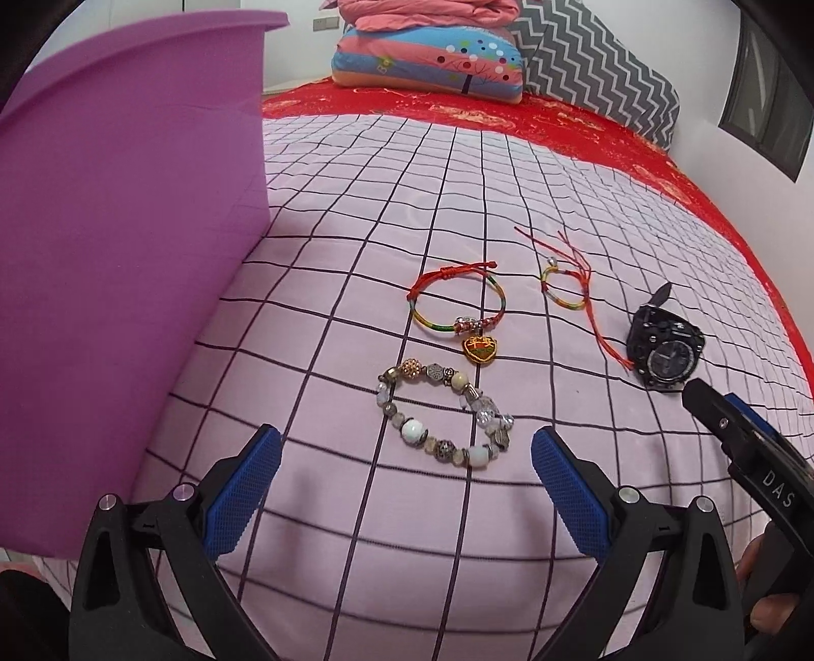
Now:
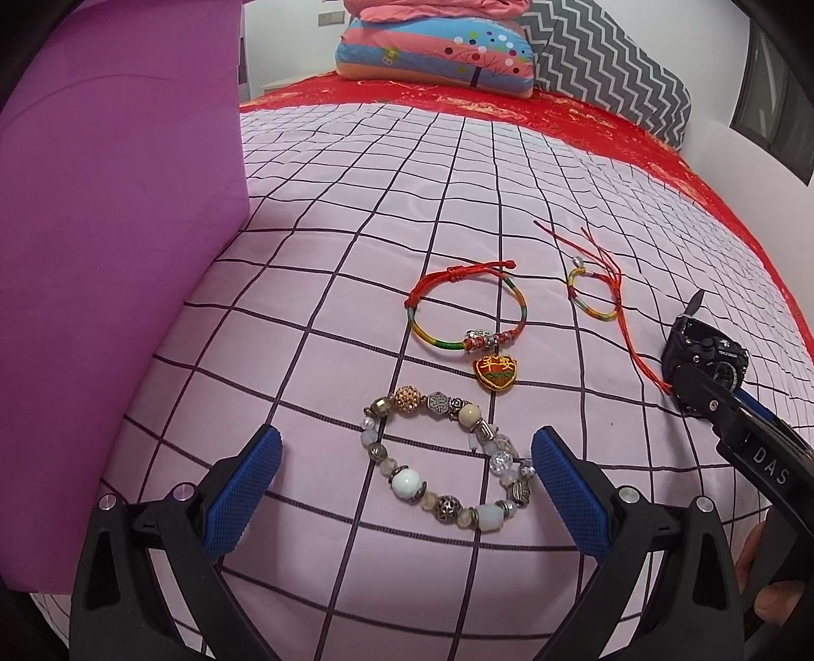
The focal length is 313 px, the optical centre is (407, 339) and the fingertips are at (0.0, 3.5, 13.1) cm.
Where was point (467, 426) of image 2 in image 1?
[458, 389]
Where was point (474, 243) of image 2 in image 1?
[463, 247]
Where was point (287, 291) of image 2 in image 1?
[311, 287]
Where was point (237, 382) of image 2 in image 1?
[275, 358]
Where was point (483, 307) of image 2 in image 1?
[470, 299]
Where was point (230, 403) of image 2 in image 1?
[270, 376]
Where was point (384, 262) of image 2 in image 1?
[388, 264]
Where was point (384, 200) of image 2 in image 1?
[386, 210]
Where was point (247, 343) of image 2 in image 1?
[282, 329]
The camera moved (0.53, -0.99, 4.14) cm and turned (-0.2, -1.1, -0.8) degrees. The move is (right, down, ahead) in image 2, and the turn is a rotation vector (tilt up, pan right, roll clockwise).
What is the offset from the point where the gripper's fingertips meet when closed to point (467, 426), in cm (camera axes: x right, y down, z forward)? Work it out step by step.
In image 1: (458, 389)
Lens distortion: too large to triangulate
Depth: about 12.9 cm
Right of the camera: about 2.6 cm
Down from the camera: about 3.7 cm
From the fingertips = (right, down, depth) - fingertips = (2.6, 3.7, 12.9) - (0.0, 3.5, 13.1) = (2.6, 0.2, -0.2) cm
Between the fingers? maybe
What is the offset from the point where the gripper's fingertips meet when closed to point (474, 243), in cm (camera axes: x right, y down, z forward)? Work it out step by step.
In image 1: (463, 247)
Lens distortion: small
Corrected for the turn = (463, 247) rotated by (0.2, 1.1, 0.8) degrees = (471, 246)
Parallax in x = 471 - 474 = -3 px, too small to triangulate
Depth: about 20.3 cm
Right of the camera: about 4.6 cm
Down from the camera: about -6.6 cm
From the fingertips = (right, down, depth) - fingertips = (4.6, -6.6, 20.3) - (0.0, 3.5, 13.1) = (4.6, -10.1, 7.2) cm
Between the fingers? no
